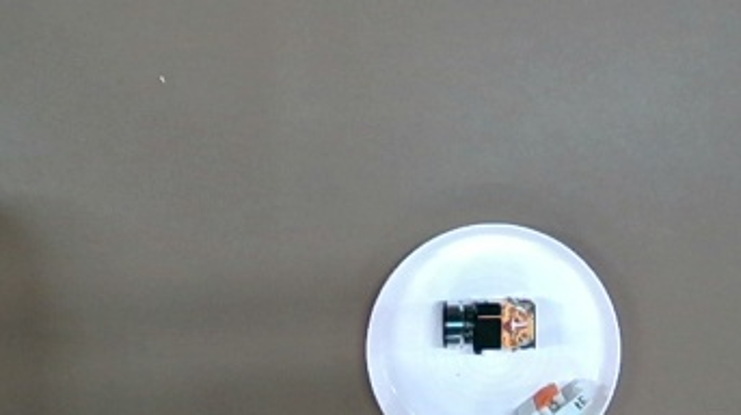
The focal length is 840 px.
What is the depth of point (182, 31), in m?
0.623
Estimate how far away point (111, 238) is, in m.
0.626
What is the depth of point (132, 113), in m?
0.625
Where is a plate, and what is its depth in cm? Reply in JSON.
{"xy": [446, 396], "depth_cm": 61.7}
